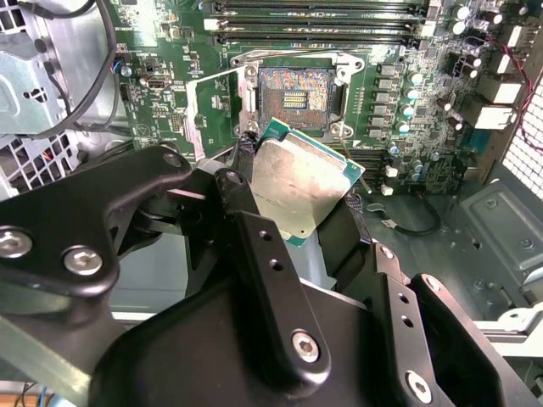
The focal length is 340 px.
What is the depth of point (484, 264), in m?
0.235
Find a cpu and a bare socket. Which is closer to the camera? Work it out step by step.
Cpu: at (301, 181), depth ≈ 13.9 cm
Bare socket: at (294, 98), depth ≈ 27.2 cm
Depths: 13.9 < 27.2
Answer: cpu
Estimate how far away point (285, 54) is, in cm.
25.2
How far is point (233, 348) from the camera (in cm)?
6.5
